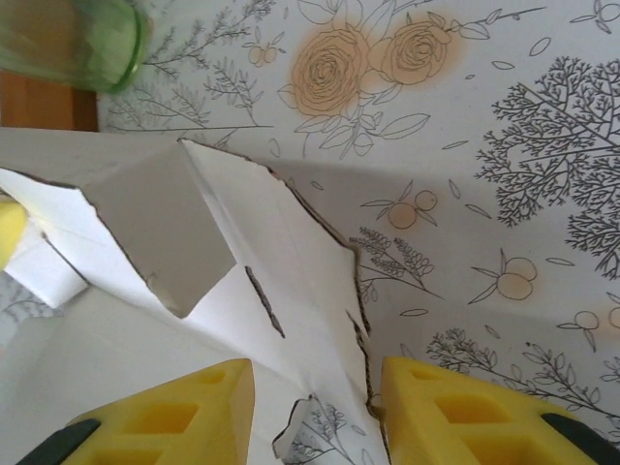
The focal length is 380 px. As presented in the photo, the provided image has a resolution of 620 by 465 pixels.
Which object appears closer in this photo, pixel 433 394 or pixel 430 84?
pixel 433 394

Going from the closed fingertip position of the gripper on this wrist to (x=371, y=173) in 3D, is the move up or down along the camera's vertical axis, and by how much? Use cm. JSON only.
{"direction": "up", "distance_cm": 6.0}

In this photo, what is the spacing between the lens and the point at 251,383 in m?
0.095

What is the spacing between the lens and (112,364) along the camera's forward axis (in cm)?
22.6

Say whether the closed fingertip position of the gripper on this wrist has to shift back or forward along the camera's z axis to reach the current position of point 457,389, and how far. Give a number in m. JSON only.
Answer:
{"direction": "back", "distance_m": 0.021}

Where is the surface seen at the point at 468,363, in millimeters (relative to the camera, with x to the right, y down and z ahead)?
(56, 48, 136)

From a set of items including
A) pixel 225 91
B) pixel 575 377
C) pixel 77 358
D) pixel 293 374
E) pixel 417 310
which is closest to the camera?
pixel 575 377

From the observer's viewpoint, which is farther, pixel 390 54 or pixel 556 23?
pixel 390 54

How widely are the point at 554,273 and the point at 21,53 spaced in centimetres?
27.3

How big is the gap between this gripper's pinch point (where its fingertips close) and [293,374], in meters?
0.083

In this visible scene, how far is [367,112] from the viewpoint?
164mm

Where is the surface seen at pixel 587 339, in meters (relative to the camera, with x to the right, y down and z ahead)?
(0.087, 0.034, 0.118)

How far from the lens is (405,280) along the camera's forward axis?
0.494 feet

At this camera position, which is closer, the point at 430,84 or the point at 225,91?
the point at 430,84

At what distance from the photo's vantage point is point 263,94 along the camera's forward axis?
195 mm

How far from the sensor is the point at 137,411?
6.8cm

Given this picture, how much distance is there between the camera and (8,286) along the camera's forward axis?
1.115ft

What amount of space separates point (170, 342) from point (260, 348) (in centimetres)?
7.0

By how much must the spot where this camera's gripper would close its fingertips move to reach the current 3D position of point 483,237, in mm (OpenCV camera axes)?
(61, -34, 43)

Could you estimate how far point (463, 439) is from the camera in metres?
0.058

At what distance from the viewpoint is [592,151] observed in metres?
0.121

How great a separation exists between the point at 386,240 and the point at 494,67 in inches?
2.99

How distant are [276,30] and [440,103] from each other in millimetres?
98

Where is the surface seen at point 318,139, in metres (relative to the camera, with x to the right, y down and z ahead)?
(0.003, -0.043, 0.176)

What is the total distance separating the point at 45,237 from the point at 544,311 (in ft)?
0.890

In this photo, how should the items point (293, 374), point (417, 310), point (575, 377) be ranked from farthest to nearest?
point (293, 374) > point (417, 310) > point (575, 377)

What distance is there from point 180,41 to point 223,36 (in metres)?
0.038
